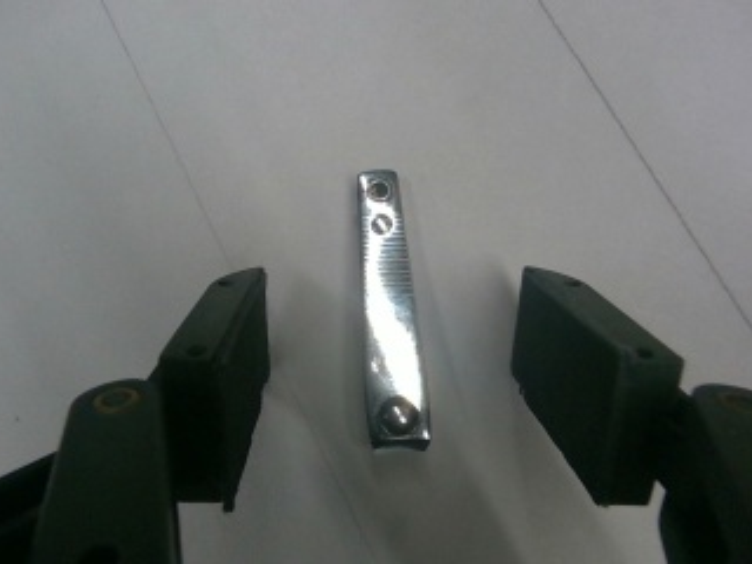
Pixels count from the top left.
Q: What's the end-to-end length of the metal nail clipper @ (391, 311) (centimetres)?
A: 5.7 centimetres.
Q: Where along the depth axis is the metal nail clipper @ (391, 311), counting from the camera (centimetres)?
A: 10.2 centimetres.
